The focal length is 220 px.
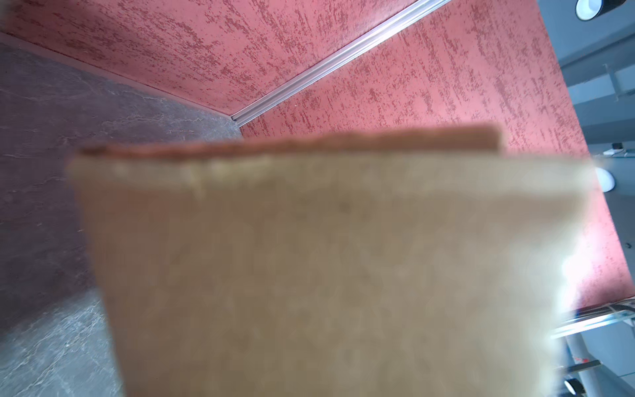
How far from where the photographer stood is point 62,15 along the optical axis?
0.276 meters

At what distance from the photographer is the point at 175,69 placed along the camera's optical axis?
0.448 m

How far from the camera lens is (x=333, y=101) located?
0.752m

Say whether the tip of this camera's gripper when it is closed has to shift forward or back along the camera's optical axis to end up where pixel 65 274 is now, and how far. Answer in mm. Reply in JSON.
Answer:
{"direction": "forward", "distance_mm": 128}

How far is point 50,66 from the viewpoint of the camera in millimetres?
283

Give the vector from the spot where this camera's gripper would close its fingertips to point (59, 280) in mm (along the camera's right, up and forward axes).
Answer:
(-251, -26, 122)

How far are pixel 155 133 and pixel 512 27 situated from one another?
38.29 inches

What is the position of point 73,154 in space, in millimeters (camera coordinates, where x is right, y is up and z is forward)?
(-294, 48, 270)

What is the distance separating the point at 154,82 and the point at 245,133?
1.201 feet

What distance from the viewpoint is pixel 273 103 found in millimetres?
769

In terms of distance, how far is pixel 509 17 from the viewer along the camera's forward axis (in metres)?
0.652

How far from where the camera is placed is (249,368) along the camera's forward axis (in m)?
0.067

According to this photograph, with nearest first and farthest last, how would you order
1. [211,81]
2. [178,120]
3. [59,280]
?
[59,280] < [178,120] < [211,81]

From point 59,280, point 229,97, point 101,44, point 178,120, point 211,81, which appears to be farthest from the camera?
point 229,97

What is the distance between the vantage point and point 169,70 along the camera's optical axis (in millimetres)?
442

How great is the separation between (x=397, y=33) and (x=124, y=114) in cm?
74.6

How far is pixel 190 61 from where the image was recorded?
441mm

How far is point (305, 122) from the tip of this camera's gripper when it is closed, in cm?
74.1

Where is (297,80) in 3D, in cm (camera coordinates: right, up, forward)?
(-5.8, 35.7, 73.3)

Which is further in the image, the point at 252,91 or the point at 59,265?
the point at 252,91

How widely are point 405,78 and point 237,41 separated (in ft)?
1.702

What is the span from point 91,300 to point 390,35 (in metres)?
0.871

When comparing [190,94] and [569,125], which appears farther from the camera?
[569,125]

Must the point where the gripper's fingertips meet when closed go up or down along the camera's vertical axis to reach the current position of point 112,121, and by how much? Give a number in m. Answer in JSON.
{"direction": "up", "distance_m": 0.156}

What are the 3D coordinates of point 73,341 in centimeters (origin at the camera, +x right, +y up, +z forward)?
(-22.9, -12.9, 21.1)

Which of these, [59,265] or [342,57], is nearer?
[59,265]

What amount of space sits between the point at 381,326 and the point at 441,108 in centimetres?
79.7
